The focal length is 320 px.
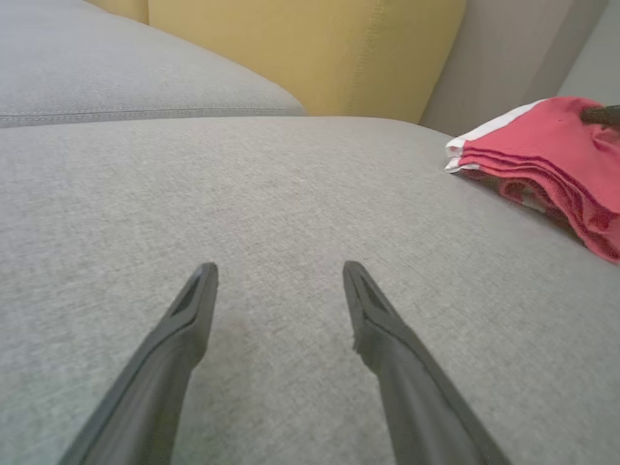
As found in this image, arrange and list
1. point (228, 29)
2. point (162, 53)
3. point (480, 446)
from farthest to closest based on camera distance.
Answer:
point (228, 29) > point (162, 53) > point (480, 446)

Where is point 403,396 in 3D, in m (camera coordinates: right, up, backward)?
(0.020, -0.035, -0.068)

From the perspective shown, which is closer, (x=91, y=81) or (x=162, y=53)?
(x=91, y=81)

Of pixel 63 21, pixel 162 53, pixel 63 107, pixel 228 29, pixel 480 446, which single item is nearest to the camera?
pixel 480 446

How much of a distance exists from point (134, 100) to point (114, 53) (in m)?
0.15

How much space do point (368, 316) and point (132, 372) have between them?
0.06 meters

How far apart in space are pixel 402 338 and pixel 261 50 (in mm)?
879

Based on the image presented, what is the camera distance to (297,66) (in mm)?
716

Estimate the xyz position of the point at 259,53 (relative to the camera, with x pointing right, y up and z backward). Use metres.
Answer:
(-0.129, 0.454, -0.807)

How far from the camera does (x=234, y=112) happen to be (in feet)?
1.60

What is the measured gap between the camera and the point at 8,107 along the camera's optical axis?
1.047ft

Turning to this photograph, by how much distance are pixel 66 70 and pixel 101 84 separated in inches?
2.10

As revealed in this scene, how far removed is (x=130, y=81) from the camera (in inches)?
16.29

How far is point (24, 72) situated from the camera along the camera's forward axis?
36.1cm

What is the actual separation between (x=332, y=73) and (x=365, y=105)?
9.4 centimetres

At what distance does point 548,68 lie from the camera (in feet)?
2.15

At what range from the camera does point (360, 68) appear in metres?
0.62

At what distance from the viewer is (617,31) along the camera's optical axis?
0.74m

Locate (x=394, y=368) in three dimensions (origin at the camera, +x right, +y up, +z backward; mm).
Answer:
(19, -31, -73)

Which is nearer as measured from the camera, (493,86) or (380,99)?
(380,99)

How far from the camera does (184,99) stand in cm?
43.9

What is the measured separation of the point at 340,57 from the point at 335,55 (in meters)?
0.01

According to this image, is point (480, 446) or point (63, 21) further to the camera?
point (63, 21)
